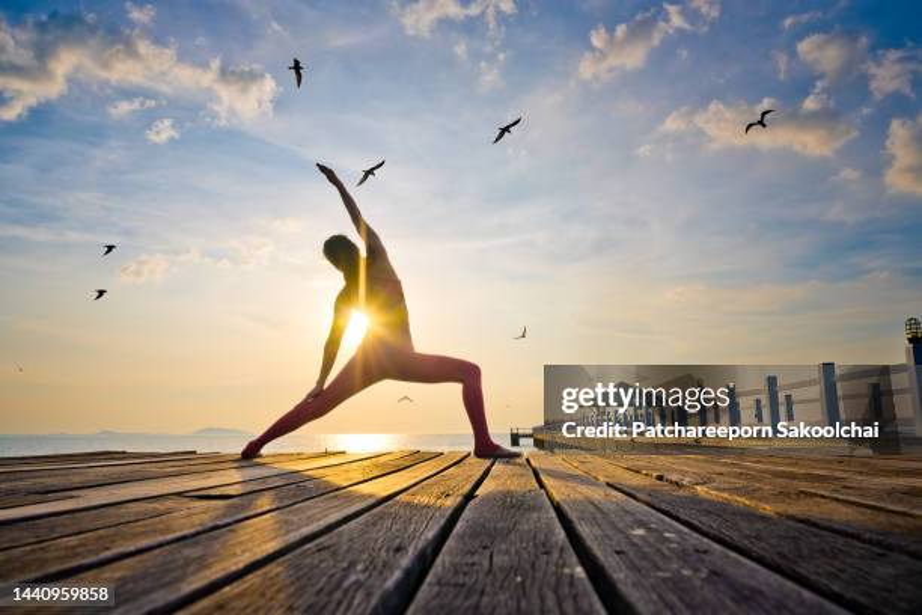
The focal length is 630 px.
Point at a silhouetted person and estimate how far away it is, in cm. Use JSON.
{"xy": [378, 339], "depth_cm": 368.1}
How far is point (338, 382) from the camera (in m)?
3.786
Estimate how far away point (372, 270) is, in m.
3.720
